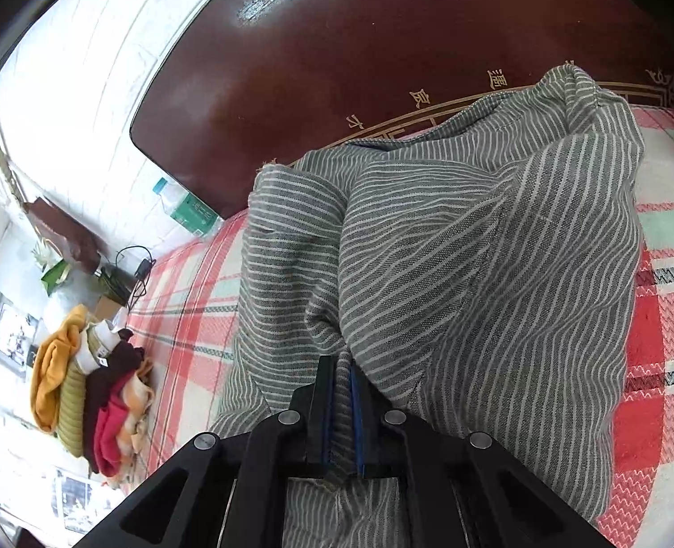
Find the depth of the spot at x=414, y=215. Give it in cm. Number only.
10.7

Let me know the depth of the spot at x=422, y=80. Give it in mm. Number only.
191

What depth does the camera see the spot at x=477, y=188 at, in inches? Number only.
4.2

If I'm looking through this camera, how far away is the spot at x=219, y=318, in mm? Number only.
282

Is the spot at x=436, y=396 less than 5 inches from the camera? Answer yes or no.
Yes.

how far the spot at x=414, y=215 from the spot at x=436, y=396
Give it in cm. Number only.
7.5

